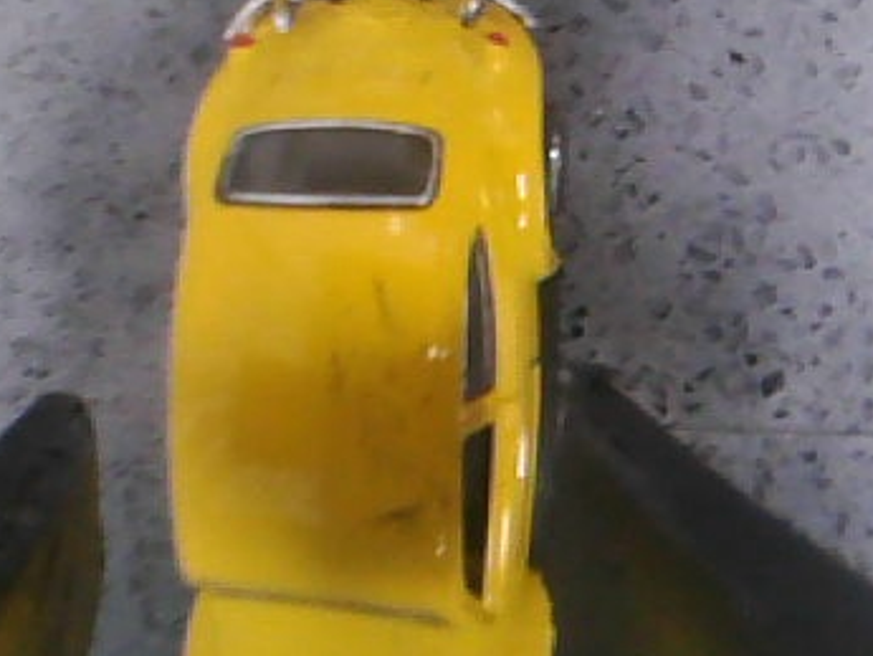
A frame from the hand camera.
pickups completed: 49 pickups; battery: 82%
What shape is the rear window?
It is a wide rectangle with rounded corners.
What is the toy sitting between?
The toy car is between the two dark gripper fingers, above a speckled grey floor.
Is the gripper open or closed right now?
The gripper is open, with its two fingers spread apart.
Along the line the hand is pointing, how far ahead of the fingertips does the yellow beetle near (363, 436) lie?
roughly 0.7 cm
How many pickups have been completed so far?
49 pickups
